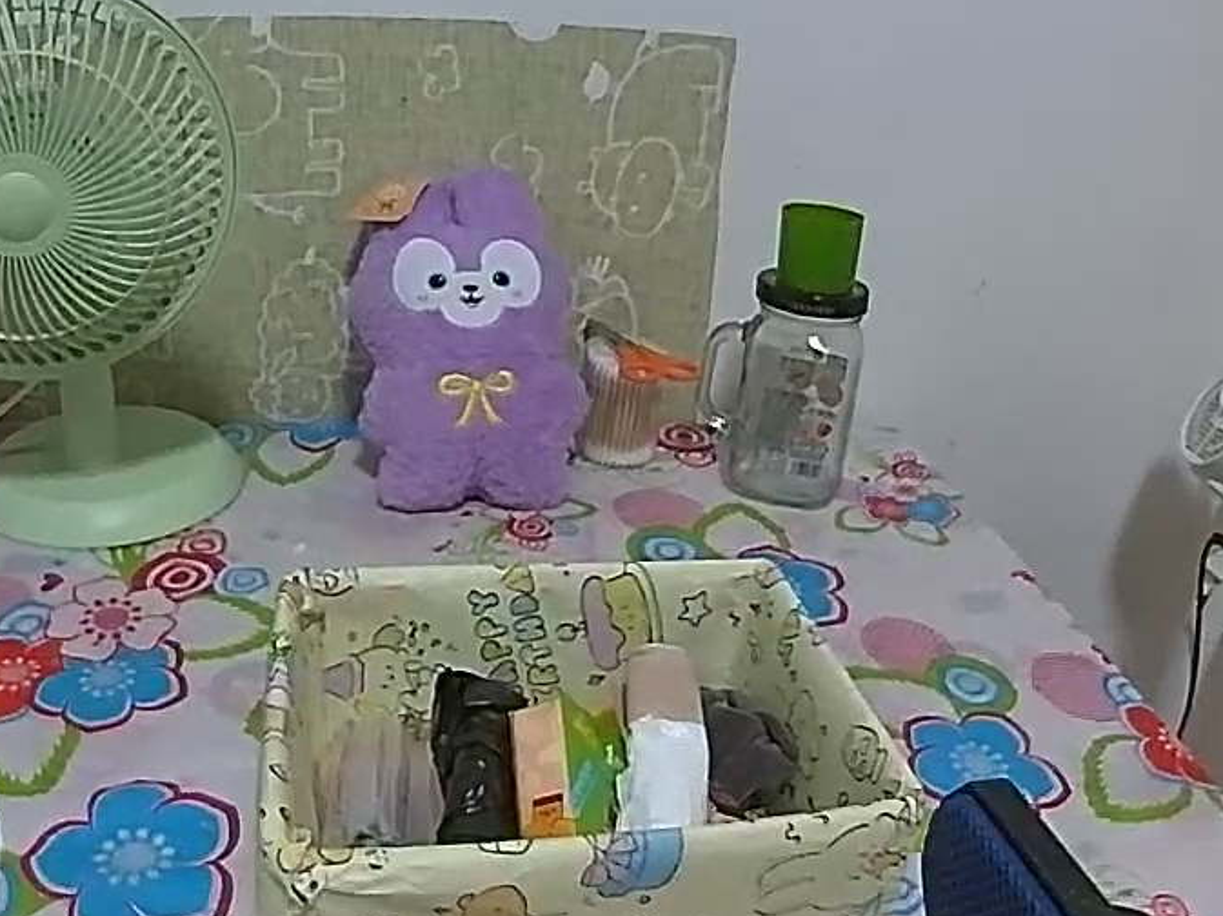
To check whether a tray fits between them, you run a ruler from the green desk fan toward the green lid. Which way in the picture does it point, right or left?
Answer:
right
If the purple plush toy and the green lid were both pushed rightward across the camera's view, which of the green lid or the purple plush toy would be in the lead?
Answer:
the green lid
In the camera image, which one lacks the other on its left side: the green desk fan or the purple plush toy?
Answer:
the green desk fan
